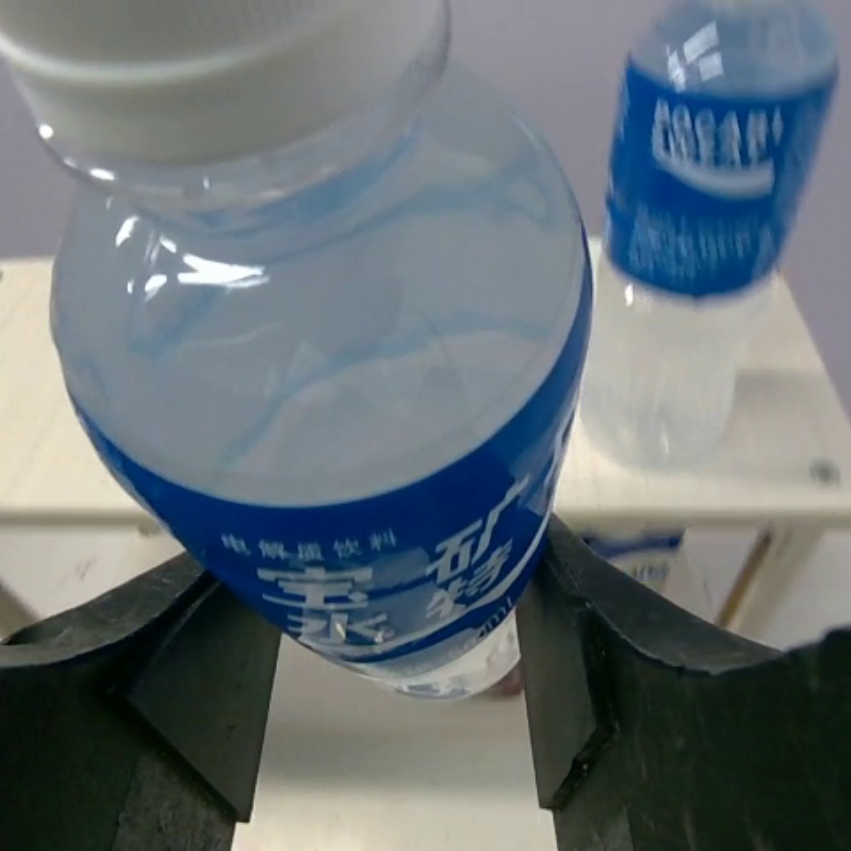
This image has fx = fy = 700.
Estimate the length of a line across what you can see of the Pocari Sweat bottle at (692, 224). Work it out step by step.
True size ≈ 6.1 cm
Edge pixels: (609, 201), (783, 249)
Size in the image = √((783 − 609)² + (249 − 201)²) = 180 px
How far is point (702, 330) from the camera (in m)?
0.260
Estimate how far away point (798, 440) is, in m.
0.306
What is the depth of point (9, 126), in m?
0.537
